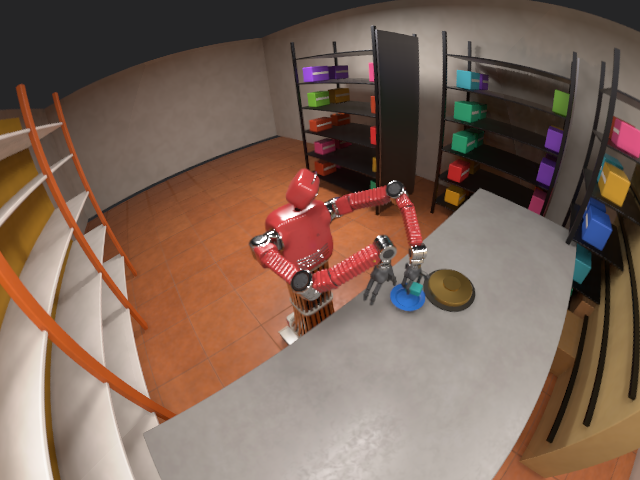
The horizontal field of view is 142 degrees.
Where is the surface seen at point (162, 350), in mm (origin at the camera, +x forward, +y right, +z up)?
(2063, -1557, -1092)

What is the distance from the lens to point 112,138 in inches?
180.55

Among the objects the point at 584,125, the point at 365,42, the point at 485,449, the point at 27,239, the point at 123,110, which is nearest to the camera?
the point at 485,449

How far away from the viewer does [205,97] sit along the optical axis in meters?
5.73

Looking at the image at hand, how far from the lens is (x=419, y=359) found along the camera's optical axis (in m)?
1.00

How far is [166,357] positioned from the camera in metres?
2.00

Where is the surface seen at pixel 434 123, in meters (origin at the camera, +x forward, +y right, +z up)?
(3.652, 1.876, 1.908)

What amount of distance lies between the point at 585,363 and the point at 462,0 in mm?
4364

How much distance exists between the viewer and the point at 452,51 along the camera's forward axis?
271.5 cm

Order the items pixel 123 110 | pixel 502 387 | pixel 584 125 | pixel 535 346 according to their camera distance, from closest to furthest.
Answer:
pixel 502 387
pixel 535 346
pixel 584 125
pixel 123 110

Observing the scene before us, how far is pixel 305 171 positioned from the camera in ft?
3.84

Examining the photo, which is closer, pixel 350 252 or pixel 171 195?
pixel 350 252

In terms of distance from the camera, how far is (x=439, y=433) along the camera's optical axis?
724 millimetres

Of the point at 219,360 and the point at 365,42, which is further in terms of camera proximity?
the point at 365,42

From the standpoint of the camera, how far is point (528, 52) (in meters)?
1.88

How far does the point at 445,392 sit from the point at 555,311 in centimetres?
87.9

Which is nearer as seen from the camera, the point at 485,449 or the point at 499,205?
the point at 485,449

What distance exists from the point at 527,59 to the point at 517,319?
3.29 metres

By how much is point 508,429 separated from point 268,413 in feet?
3.30

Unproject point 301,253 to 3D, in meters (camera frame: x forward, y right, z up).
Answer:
(1.308, -0.094, -0.069)

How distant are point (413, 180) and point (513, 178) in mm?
1594

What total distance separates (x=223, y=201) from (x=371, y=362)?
4.05 meters

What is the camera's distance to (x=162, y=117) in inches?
206.50
